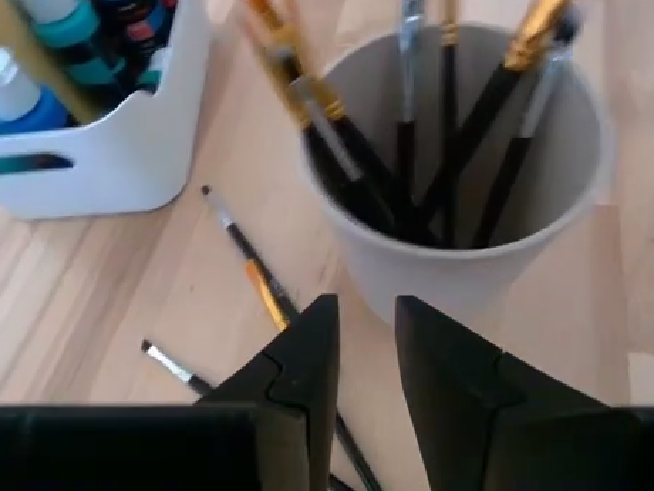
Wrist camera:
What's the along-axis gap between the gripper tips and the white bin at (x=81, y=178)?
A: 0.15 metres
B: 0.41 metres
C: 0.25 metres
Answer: A
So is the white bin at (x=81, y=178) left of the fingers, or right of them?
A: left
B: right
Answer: A
